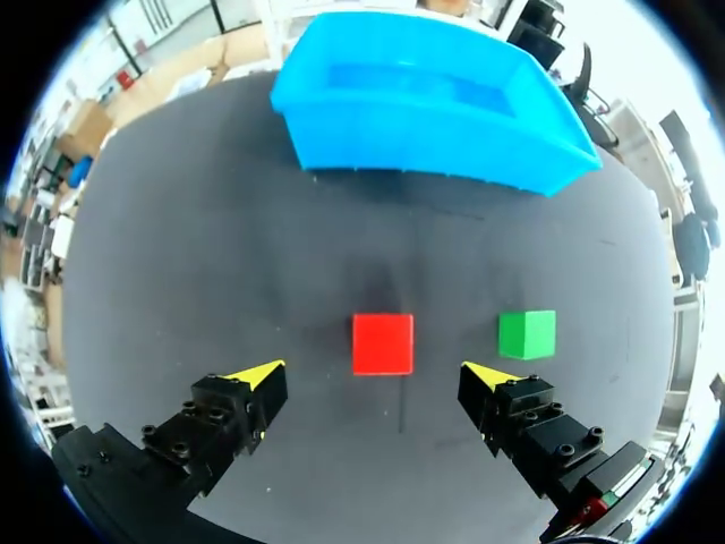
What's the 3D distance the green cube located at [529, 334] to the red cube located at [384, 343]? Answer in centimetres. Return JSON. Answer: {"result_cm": 8.9}
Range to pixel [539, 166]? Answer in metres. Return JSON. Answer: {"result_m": 0.129}
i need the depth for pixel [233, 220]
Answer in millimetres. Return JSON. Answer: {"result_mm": 144}
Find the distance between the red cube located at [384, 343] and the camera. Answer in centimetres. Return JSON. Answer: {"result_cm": 11.2}
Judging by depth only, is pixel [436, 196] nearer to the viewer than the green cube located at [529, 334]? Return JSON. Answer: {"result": false}
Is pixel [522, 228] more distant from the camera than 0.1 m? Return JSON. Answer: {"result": true}
